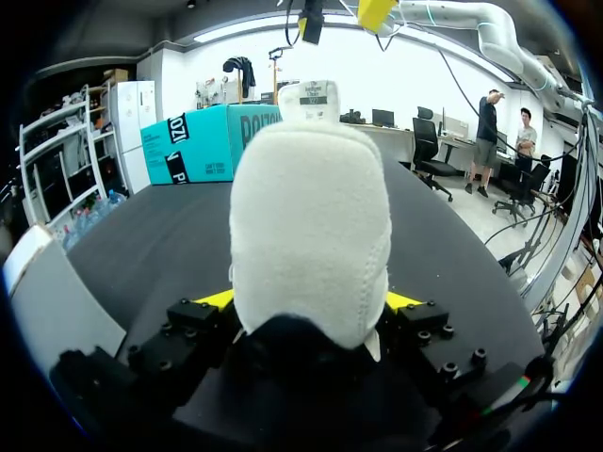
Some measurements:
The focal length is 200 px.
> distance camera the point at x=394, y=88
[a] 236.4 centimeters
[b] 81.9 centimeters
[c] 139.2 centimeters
a
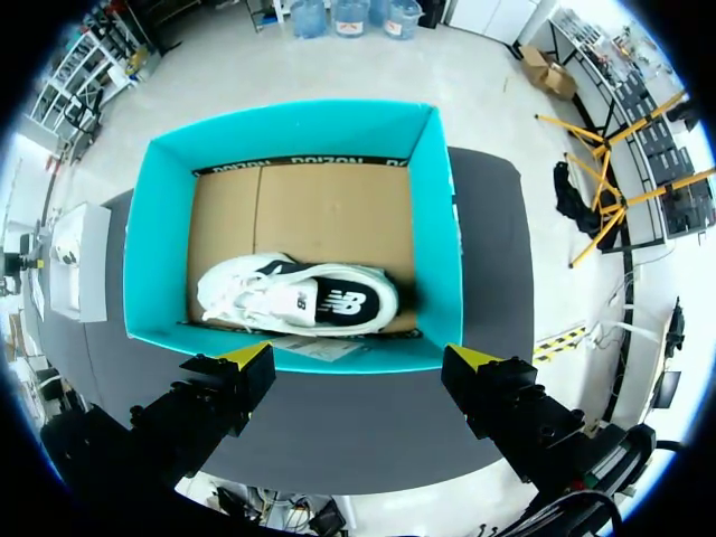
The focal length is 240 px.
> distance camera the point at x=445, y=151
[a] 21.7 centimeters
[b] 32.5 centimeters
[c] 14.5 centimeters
a
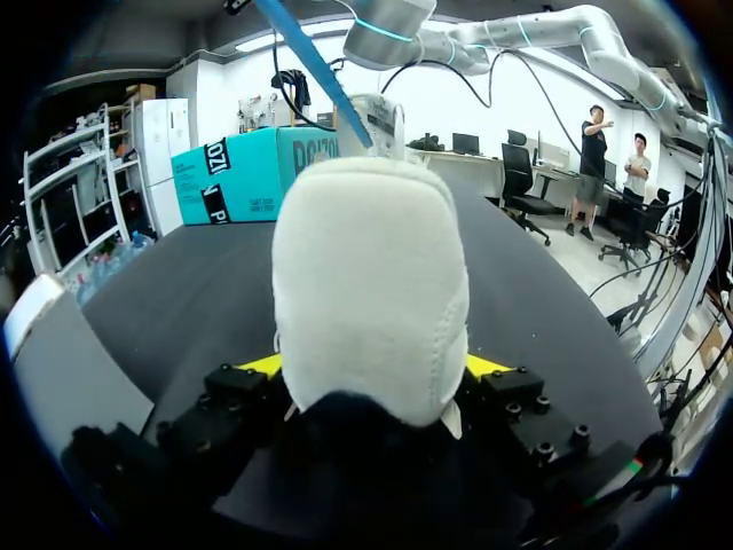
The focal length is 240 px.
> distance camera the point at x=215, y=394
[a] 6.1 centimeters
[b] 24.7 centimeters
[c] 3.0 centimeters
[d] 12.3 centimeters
a
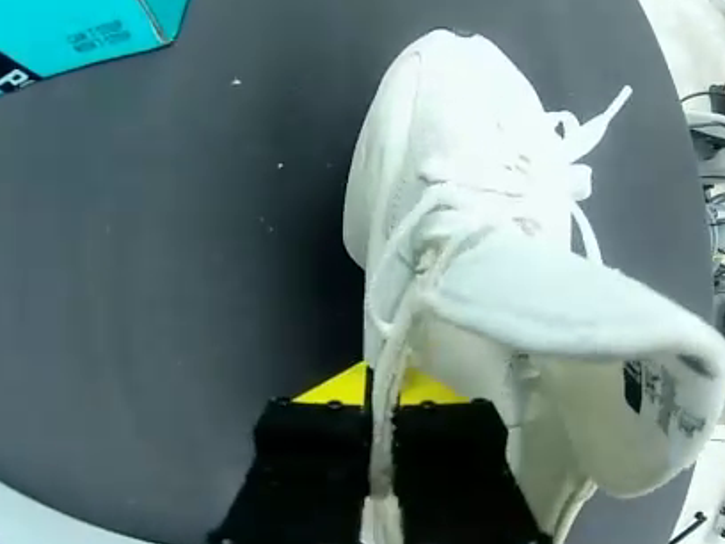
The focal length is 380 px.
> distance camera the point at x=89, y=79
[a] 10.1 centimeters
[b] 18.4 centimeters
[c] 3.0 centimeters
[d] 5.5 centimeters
b
